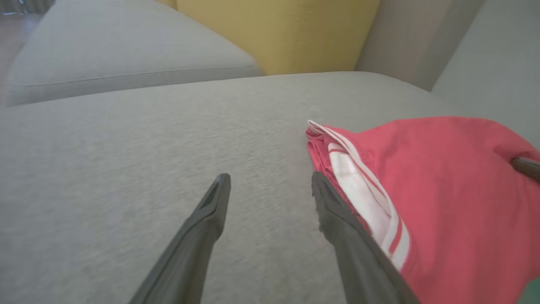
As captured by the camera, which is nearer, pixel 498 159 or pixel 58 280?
pixel 58 280

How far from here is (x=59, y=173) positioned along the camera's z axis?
0.145 meters

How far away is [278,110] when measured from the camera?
25.7cm

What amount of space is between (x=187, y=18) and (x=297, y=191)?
93.8cm

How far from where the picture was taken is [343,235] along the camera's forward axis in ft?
0.239

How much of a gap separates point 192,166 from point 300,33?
19.55 inches

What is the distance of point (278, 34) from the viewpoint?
54.4 cm

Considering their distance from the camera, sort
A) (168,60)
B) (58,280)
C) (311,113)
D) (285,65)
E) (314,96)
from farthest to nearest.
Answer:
(285,65), (168,60), (314,96), (311,113), (58,280)

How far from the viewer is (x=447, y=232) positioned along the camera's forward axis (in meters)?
0.130

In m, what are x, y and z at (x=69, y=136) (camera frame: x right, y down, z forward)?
(-0.179, -0.022, 0.177)

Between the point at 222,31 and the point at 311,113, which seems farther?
the point at 222,31

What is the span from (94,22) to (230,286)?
78.7cm

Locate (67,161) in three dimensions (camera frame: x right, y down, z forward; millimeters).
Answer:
(-158, 0, 155)

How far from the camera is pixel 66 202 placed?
12.9cm

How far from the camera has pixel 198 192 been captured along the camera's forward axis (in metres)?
0.150

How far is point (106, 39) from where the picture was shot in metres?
0.447

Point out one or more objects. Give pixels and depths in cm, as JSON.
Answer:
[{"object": "yellow cushion", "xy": [287, 33], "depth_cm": 52.7}]

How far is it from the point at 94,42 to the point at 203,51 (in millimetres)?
233
